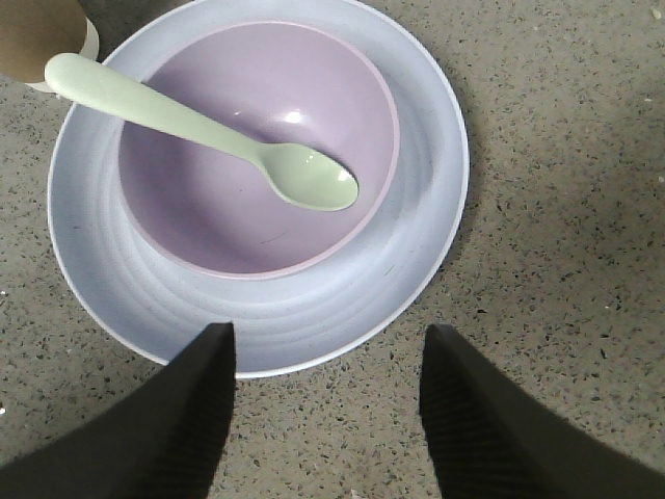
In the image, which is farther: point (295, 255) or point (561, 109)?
point (561, 109)

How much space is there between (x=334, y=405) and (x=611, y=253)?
0.16m

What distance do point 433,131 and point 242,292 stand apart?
0.13 meters

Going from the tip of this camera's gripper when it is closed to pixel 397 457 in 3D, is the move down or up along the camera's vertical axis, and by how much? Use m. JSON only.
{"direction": "down", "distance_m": 0.071}

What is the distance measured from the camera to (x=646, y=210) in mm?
263

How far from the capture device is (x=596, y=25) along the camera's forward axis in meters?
0.31

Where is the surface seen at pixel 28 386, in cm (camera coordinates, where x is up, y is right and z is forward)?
(-7.7, -15.4, 26.0)

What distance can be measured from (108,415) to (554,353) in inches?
8.54

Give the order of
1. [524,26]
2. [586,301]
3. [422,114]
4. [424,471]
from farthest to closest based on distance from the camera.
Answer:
1. [524,26]
2. [422,114]
3. [586,301]
4. [424,471]

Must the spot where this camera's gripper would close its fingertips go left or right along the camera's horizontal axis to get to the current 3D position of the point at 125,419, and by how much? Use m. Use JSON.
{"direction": "left", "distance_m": 0.031}

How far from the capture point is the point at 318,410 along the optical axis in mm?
242

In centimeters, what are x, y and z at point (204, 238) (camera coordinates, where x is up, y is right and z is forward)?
(-0.2, -6.4, 25.4)

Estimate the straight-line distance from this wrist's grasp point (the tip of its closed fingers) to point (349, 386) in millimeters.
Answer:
132

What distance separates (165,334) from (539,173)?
0.21 meters

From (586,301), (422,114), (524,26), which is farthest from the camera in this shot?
(524,26)

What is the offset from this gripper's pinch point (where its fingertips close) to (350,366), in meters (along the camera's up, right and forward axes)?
(-0.034, 0.008, 0.127)

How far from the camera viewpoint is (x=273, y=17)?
31.2 centimetres

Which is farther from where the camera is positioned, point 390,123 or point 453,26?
point 453,26

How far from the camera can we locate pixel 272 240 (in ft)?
0.87

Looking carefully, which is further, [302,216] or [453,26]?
[453,26]

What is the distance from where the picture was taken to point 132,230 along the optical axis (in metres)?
0.28

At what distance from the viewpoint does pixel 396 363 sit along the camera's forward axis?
0.25 metres

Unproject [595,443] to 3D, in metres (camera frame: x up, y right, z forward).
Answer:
(-0.030, 0.037, 0.074)

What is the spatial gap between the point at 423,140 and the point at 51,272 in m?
0.21

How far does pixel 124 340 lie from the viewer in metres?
0.23

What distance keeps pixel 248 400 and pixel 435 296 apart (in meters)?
0.10

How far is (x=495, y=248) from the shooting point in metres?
0.26
